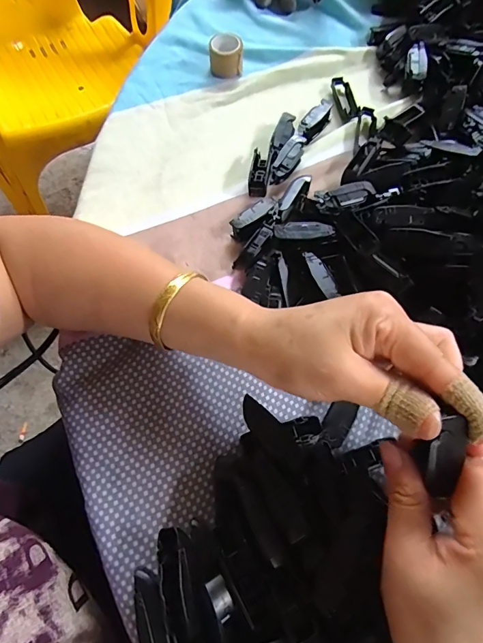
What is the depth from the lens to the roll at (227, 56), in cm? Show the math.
Edge pixels: (225, 33), (225, 79)
Physical size across the line of sight ~ 4.7 cm
Apparent size = 79 - 33 = 46 px
Focal length ~ 400 px
Distance = focal length * physical size / apparent size = 400 * 4.7 / 46 = 40.9 cm
